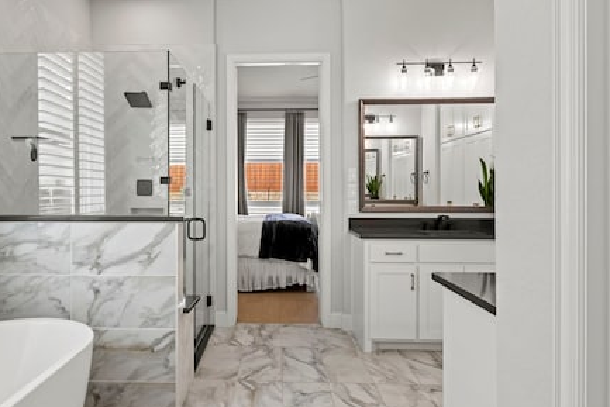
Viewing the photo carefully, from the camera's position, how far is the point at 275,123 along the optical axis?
7.17 m

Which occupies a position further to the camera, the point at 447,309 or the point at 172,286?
the point at 172,286

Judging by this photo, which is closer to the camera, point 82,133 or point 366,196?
point 82,133

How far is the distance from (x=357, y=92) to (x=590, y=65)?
3077mm

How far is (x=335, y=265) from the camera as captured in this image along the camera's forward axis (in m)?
3.77

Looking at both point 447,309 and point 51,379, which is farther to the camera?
point 447,309

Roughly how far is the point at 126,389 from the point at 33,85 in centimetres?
173

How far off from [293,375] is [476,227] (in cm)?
195

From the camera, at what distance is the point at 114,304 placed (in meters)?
2.15

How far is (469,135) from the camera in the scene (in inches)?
148

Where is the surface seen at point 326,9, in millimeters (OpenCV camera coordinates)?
(157, -1571, 3752)

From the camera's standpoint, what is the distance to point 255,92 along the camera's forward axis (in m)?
6.82

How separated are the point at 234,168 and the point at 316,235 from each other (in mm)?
1702

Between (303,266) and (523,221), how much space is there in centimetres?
419

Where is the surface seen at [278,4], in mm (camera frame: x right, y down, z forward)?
(-229, -1608, 3721)

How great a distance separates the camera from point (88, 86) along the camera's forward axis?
2596 millimetres

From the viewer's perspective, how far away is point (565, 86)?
757 mm

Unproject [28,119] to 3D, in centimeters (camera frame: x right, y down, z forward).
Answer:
(-154, -47, 242)

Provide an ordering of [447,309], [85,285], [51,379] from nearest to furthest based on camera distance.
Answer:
[51,379]
[447,309]
[85,285]

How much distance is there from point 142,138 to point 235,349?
159 centimetres

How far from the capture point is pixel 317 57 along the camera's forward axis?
3.75m

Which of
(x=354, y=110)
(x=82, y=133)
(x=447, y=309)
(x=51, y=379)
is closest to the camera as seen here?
(x=51, y=379)

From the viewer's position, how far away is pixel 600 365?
0.73 meters
